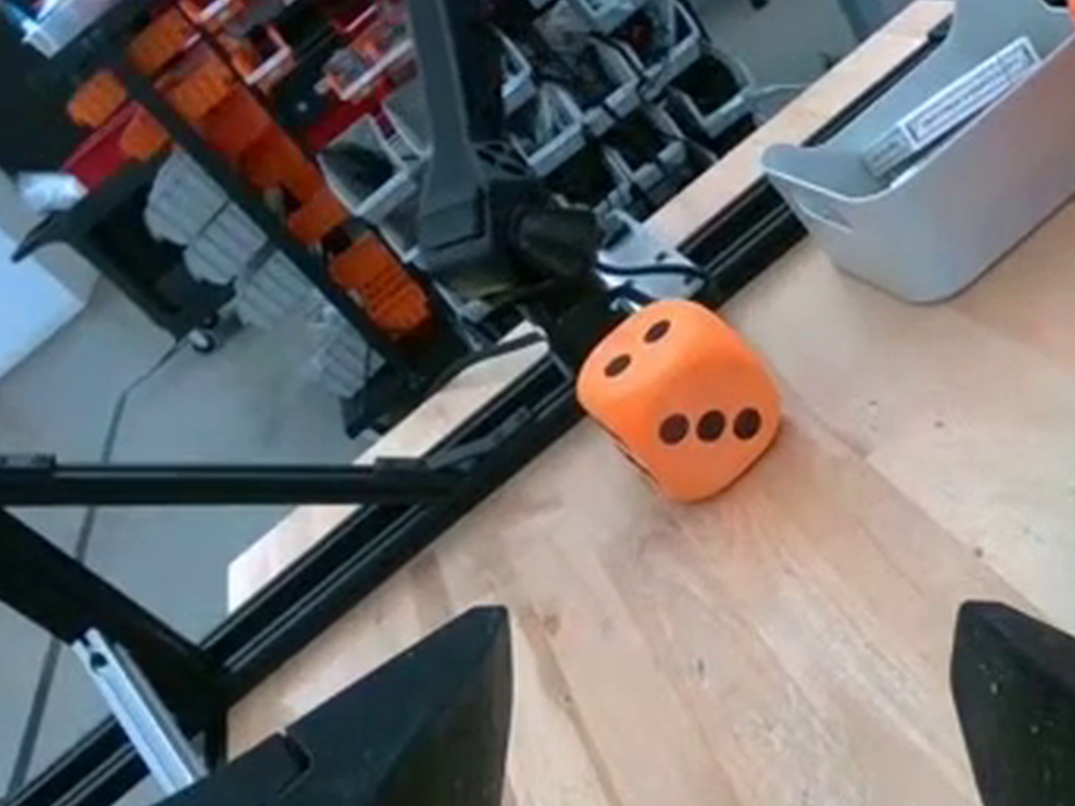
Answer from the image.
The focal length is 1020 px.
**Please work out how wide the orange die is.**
10.2 centimeters

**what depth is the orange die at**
51.2 centimeters

